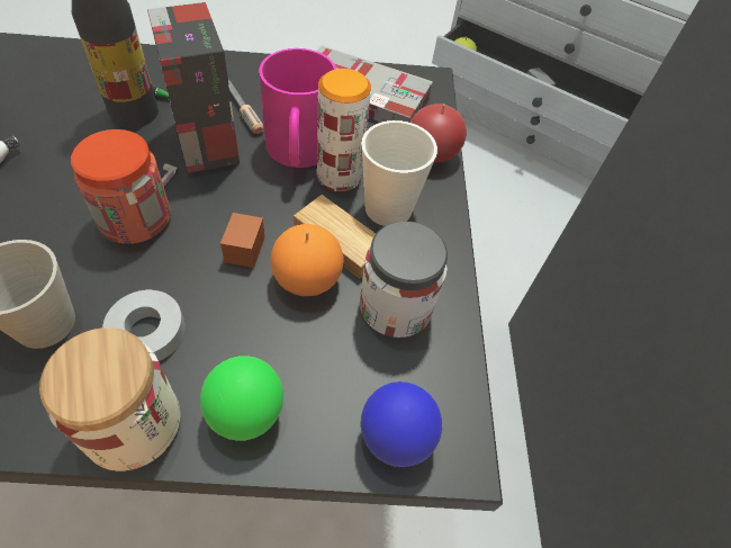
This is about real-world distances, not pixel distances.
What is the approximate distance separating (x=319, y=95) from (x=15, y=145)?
36.9cm

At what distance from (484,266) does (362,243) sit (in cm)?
100.5

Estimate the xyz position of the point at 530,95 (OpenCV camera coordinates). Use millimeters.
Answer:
(461, -502, 1521)

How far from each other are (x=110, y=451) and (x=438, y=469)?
25.6 cm

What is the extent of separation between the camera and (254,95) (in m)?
0.718

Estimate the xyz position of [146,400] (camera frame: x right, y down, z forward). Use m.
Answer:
(-0.155, 0.089, 0.385)

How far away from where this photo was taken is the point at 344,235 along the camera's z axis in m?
0.566

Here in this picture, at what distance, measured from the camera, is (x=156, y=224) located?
1.830 feet

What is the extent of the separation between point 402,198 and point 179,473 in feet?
1.070

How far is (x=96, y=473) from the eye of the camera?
1.431ft

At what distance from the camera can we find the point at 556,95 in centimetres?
147.6

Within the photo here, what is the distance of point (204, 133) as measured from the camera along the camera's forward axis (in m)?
0.589

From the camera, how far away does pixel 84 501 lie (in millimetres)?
1093

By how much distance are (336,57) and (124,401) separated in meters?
0.549

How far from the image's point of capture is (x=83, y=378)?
373 mm

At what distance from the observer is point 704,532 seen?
0.656 m

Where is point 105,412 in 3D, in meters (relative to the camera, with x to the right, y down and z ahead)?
(-0.173, 0.092, 0.361)
